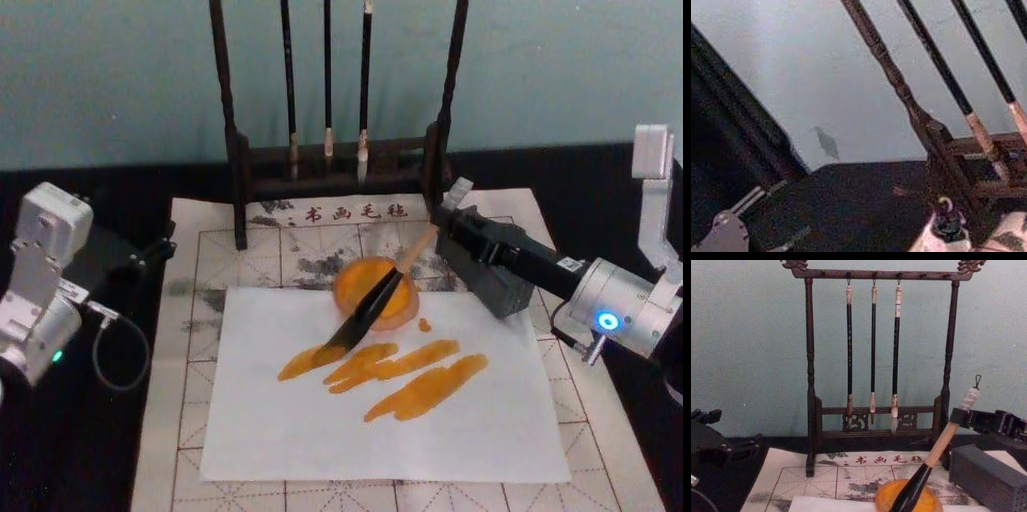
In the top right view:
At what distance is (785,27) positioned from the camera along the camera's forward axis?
0.757 meters

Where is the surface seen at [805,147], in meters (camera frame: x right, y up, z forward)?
(-0.101, -0.043, 0.998)

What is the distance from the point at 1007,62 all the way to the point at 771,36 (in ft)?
1.421

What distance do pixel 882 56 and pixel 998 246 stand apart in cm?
19.7

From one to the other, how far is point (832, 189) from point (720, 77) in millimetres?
324

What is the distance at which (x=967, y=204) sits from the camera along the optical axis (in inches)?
17.15

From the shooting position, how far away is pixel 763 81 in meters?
0.932

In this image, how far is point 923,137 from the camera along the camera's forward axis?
421 millimetres

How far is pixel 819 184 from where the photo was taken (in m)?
0.907

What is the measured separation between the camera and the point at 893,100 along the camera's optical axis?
0.680 m

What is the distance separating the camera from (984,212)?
1.440 feet

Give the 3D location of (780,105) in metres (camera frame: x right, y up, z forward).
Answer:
(-0.143, 0.037, 0.951)

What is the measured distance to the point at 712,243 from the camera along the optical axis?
0.454 metres

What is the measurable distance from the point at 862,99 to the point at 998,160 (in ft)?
1.260

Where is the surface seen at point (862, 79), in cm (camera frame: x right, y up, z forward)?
(0.7, 6.5, 69.9)

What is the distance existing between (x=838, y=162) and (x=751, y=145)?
189 mm

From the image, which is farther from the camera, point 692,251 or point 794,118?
point 794,118

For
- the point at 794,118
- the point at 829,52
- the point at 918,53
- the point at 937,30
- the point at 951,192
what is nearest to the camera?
the point at 951,192

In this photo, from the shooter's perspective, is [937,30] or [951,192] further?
[937,30]

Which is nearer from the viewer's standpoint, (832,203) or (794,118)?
(832,203)

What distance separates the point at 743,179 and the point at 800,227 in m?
0.268

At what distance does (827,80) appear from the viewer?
77.3cm

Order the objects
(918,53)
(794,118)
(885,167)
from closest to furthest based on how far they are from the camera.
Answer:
(918,53)
(885,167)
(794,118)
